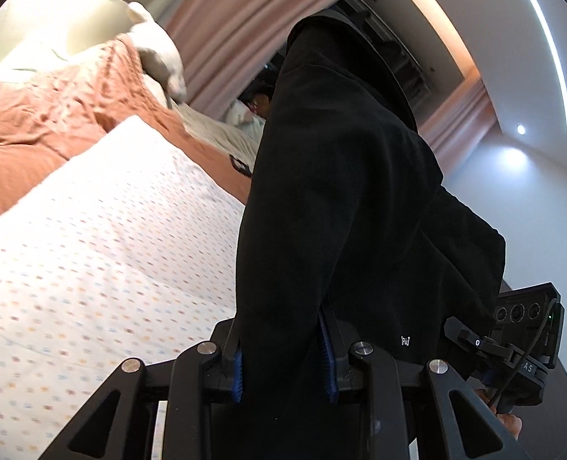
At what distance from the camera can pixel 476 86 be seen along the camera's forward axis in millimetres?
1394

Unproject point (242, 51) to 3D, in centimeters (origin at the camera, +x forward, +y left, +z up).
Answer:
(120.3, 23.4, 104.1)

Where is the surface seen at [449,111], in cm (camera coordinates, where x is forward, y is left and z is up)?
(153.4, -130.6, 94.3)

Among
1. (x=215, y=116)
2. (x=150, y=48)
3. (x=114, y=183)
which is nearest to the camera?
(x=114, y=183)

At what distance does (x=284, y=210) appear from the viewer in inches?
3.96

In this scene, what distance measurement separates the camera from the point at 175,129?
0.752 m

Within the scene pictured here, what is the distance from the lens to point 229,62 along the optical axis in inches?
48.58

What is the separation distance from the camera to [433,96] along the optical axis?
2.051 metres

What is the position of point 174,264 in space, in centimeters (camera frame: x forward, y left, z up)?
(48.5, 22.3, -7.0)

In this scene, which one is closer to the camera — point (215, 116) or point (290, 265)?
point (290, 265)

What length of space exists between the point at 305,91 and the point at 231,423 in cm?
16.4

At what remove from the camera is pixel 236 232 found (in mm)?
769

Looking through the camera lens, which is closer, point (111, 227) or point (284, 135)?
point (284, 135)

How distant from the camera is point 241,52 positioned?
3.959ft

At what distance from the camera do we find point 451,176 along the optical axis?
1.962 metres

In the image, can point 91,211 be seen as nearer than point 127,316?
No

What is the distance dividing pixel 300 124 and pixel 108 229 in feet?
1.458

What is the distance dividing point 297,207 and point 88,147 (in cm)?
67.0

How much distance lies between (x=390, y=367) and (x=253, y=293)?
0.055 metres

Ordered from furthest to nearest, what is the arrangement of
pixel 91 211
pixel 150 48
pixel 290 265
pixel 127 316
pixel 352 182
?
pixel 150 48 > pixel 91 211 > pixel 127 316 > pixel 352 182 > pixel 290 265

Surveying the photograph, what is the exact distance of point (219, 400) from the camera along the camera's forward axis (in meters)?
0.065

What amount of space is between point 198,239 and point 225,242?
0.321ft
